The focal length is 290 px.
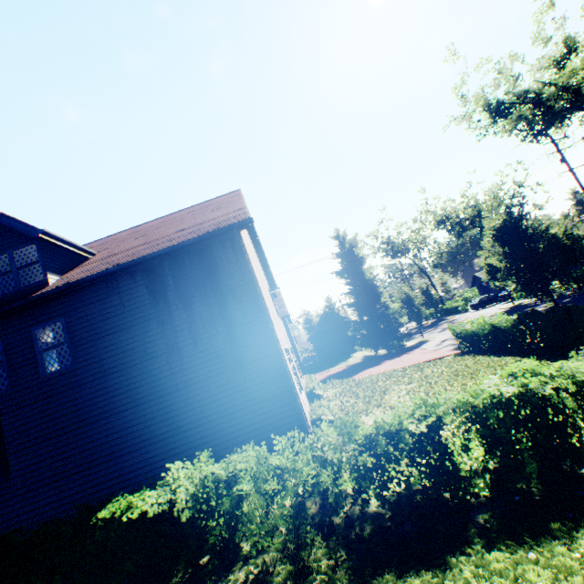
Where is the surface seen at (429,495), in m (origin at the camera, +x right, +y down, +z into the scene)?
(2.08, 3.07, 4.42)

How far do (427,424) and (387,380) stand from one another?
11.6 metres

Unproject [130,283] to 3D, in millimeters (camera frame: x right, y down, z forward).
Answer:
(-5192, -278, 9359)

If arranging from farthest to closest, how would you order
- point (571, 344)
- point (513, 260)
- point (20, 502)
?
point (513, 260) > point (571, 344) > point (20, 502)

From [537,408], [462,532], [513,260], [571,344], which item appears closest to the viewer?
[462,532]

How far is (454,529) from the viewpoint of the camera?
391cm

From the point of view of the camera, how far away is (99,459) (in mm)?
8414

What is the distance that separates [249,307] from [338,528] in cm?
592

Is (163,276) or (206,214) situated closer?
(163,276)

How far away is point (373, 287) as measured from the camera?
30.0 m

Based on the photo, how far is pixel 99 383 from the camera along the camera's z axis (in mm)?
8812

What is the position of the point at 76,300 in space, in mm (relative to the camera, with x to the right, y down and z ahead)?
(-6883, 276, 9312)

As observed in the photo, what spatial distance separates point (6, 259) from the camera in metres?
10.6

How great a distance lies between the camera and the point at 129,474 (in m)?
8.31

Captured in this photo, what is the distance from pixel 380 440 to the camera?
4.48 meters

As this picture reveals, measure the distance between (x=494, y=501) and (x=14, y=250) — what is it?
47.1ft

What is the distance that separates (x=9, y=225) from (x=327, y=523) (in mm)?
12375

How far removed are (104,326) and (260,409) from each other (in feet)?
18.1

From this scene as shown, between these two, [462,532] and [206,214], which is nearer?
[462,532]

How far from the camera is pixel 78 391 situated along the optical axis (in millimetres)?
8781

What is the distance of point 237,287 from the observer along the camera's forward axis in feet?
30.3

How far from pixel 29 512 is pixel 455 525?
10.9m

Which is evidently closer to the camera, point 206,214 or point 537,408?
point 537,408
